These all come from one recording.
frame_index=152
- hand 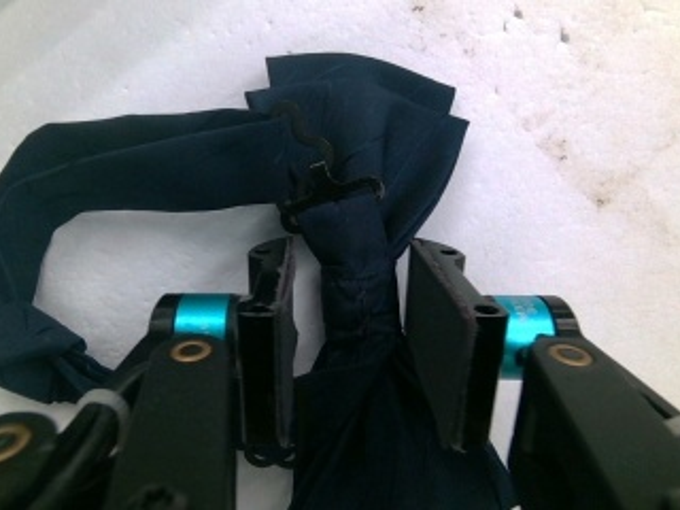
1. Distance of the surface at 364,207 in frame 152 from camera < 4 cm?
nope
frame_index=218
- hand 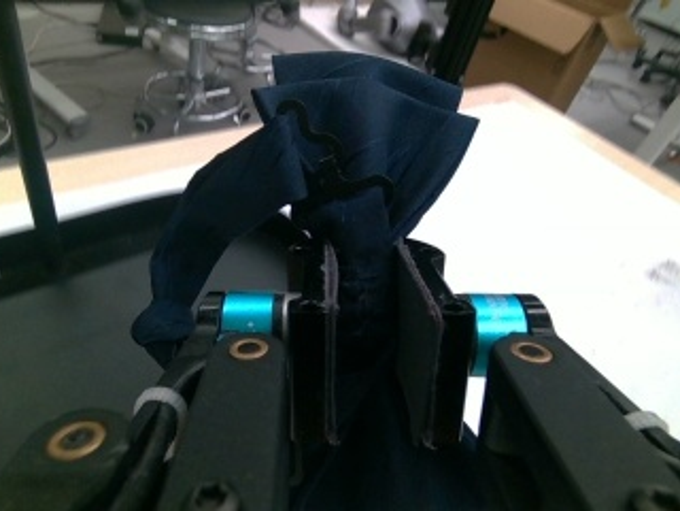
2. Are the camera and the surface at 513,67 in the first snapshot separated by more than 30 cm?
nope
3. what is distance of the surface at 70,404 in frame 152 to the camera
The camera sees the surface at 70,404 in frame 152 at a depth of 9.0 cm.
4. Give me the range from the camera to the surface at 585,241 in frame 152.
Measured from the camera, the surface at 585,241 in frame 152 is 12.5 cm away.
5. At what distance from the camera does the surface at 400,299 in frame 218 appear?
The camera's distance to the surface at 400,299 in frame 218 comes out to 9.3 cm.
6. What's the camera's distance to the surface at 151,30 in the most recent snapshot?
The scene depth at the surface at 151,30 in the most recent snapshot is 197.5 cm.
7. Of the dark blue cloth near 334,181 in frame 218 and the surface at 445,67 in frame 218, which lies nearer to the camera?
Between the dark blue cloth near 334,181 in frame 218 and the surface at 445,67 in frame 218, the one that comes first in depth is the dark blue cloth near 334,181 in frame 218.
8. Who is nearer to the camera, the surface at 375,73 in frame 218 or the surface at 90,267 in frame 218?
Between the surface at 375,73 in frame 218 and the surface at 90,267 in frame 218, the one closer to the camera is the surface at 375,73 in frame 218.
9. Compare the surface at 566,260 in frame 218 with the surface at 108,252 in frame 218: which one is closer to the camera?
Of the surface at 566,260 in frame 218 and the surface at 108,252 in frame 218, nearest the camera position is the surface at 108,252 in frame 218.
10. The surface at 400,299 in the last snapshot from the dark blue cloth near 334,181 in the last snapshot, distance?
distance from the surface at 400,299 in the last snapshot to the dark blue cloth near 334,181 in the last snapshot is roughly 2.7 cm
